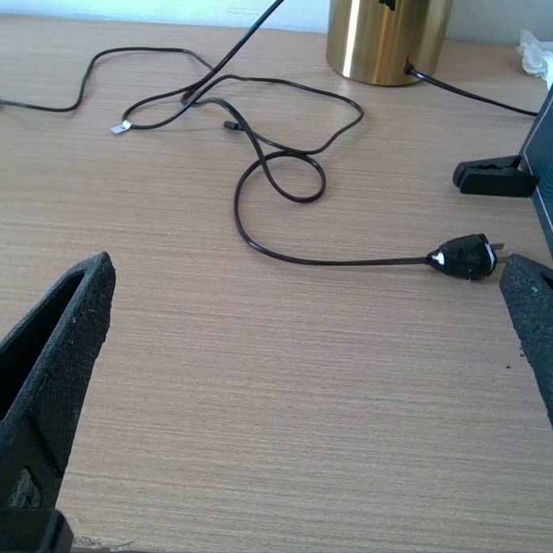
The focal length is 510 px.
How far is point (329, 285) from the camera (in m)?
0.339
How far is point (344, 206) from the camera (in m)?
0.390
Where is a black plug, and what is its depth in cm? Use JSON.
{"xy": [465, 259], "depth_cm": 33.3}
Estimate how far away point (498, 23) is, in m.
0.558
